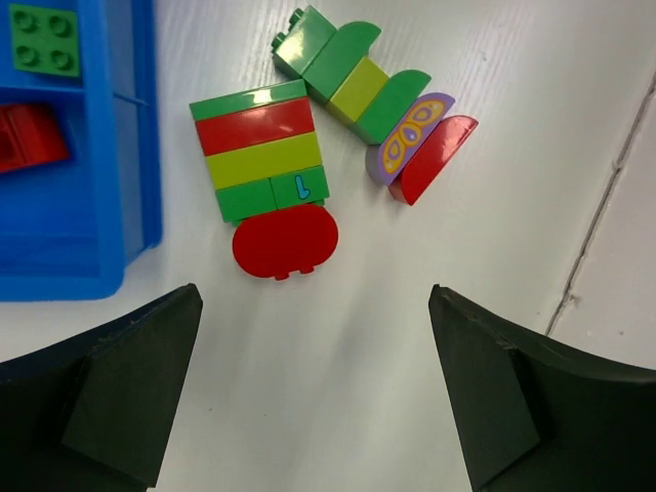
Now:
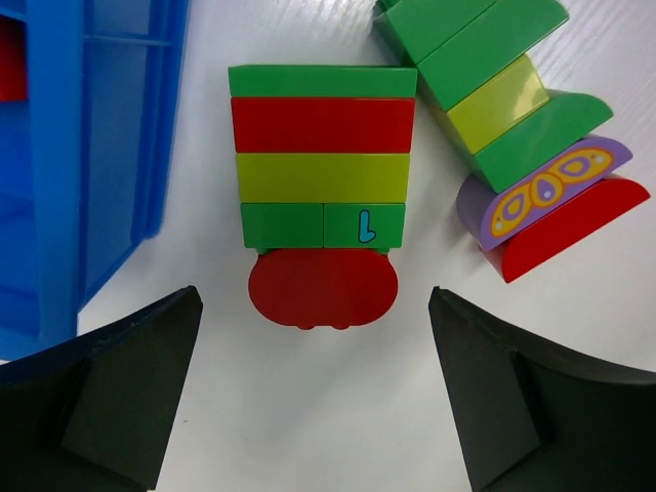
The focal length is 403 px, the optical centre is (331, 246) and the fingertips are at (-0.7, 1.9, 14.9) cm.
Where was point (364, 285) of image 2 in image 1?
[313, 231]
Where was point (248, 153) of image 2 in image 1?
[213, 155]
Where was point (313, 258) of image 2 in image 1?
[273, 218]
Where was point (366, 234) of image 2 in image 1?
[303, 192]
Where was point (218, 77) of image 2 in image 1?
[182, 121]
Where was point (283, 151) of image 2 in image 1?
[235, 148]
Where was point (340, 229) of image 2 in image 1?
[285, 192]
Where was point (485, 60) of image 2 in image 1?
[342, 64]
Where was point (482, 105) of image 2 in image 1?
[350, 90]
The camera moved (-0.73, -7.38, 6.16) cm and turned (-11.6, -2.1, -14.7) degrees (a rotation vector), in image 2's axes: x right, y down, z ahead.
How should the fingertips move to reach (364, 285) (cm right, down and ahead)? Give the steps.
Same point in image 1: (313, 231)
Lens distortion: small
Without the rotation = (313, 231) rotated by (11.6, 2.1, 14.7) degrees = (343, 146)
Parallax in y = 146 - 285 = -139 px
Pixels from centre = 146 - 246 = -100 px
Depth = (focal length * move down - pixels from centre * move ahead) / parallax = (403 * (-7.38) - (-100) * 6.16) / (-139) = (-2974.14 - (-616)) / (-139) = -2358.14 / (-139) = 17.0 cm
Right of the camera = (x - centre x) * depth / focal length = (364 - 331) * 17.0 / 403 = 1.4 cm
Down from the camera = (y - centre y) * depth / focal length = (285 - 246) * 17.0 / 403 = 1.6 cm
From the fingertips = (right, down, depth) - fingertips = (1.4, 1.6, 17.0) - (-0.7, 1.9, 14.9) = (2.1, -0.3, 2.1) cm
Between the fingers? maybe
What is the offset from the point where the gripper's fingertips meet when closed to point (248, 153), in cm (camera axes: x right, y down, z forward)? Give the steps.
Same point in image 1: (213, 155)
Lens distortion: small
Without the rotation = (213, 155) rotated by (11.6, 2.1, 14.7) degrees = (260, 38)
Parallax in y = 38 - 153 = -115 px
Pixels from centre = 38 - 246 = -208 px
Depth = (focal length * move down - pixels from centre * move ahead) / parallax = (403 * (-7.38) - (-208) * 6.16) / (-115) = (-2974.14 - (-1281.28)) / (-115) = -1692.86 / (-115) = 14.7 cm
Right of the camera = (x - centre x) * depth / focal length = (248 - 331) * 14.7 / 403 = -3.0 cm
Down from the camera = (y - centre y) * depth / focal length = (153 - 246) * 14.7 / 403 = -3.4 cm
From the fingertips = (right, down, depth) - fingertips = (-3.0, -3.4, 14.7) - (-0.7, 1.9, 14.9) = (-2.3, -5.3, -0.2) cm
Between the fingers? no
